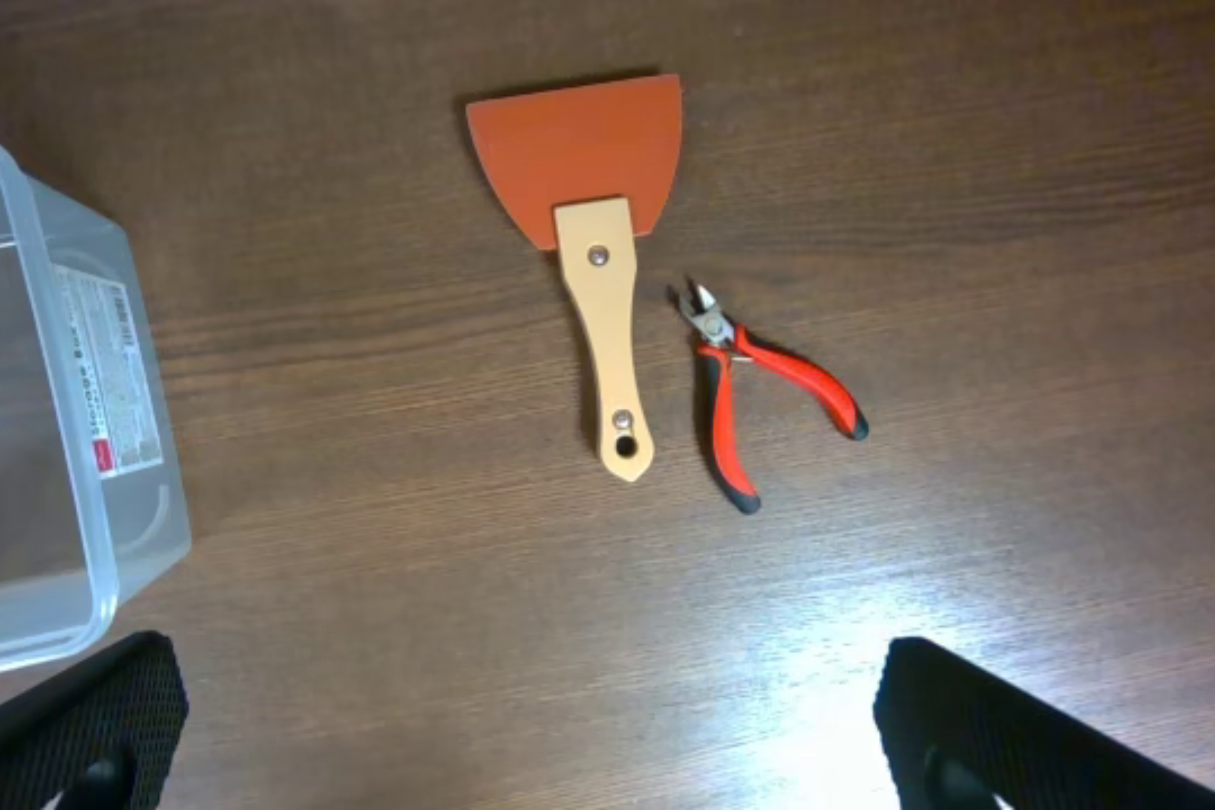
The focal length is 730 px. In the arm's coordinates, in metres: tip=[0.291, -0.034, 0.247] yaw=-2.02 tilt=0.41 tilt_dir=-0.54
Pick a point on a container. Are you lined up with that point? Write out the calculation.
Container: at (1, 516)
Where the gripper would land: (505, 463)
Offset right in the image ≈ -0.244 m
Offset up in the image ≈ -0.026 m
Image right, in the arm's axes = (cos(yaw), sin(yaw)) = (cos(-2.02), sin(-2.02)) = (-0.434, -0.901)
Image up, in the arm's axes = (-sin(yaw), cos(yaw)) = (0.901, -0.434)
Move = offset right * image right + offset up * image up = -0.244 * (-0.434, -0.901) + (-0.026) * (0.901, -0.434) = (0.082, 0.231) m
New position = tip + move = (0.291, -0.034) + (0.082, 0.231) = (0.373, 0.197) m
Distance to move = sqrt(0.082^2 + 0.231^2) = 0.245 m
Lined up (within 0.02 m)? 0.245 >= 0.02, so no
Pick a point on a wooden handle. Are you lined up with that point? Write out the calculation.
Wooden handle: at (590, 223)
Where the gripper would land: (505, 463)
Offset right in the image ≈ 0.038 m
Offset up in the image ≈ 0.112 m
Image right, in the arm's axes = (cos(yaw), sin(yaw)) = (cos(-2.02), sin(-2.02)) = (-0.434, -0.901)
Image up, in the arm's axes = (-sin(yaw), cos(yaw)) = (0.901, -0.434)
Move = offset right * image right + offset up * image up = 0.038 * (-0.434, -0.901) + 0.112 * (0.901, -0.434) = (0.084, -0.083) m
New position = tip + move = (0.291, -0.034) + (0.084, -0.083) = (0.375, -0.117) m
Distance to move = sqrt(0.084^2 + (-0.083)^2) = 0.118 m
Lined up (within 0.02 m)? 0.118 >= 0.02, so no
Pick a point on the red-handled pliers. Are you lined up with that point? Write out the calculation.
Red-handled pliers: at (732, 345)
Where the gripper would land: (505, 463)
Offset right in the image ≈ 0.107 m
Offset up in the image ≈ 0.057 m
Image right, in the arm's axes = (cos(yaw), sin(yaw)) = (cos(-2.02), sin(-2.02)) = (-0.434, -0.901)
Image up, in the arm's axes = (-sin(yaw), cos(yaw)) = (0.901, -0.434)
Move = offset right * image right + offset up * image up = 0.107 * (-0.434, -0.901) + 0.057 * (0.901, -0.434) = (0.005, -0.121) m
New position = tip + move = (0.291, -0.034) + (0.005, -0.121) = (0.296, -0.155) m
Distance to move = sqrt(0.005^2 + (-0.121)^2) = 0.121 m
Lined up (within 0.02 m)? 0.121 >= 0.02, so no
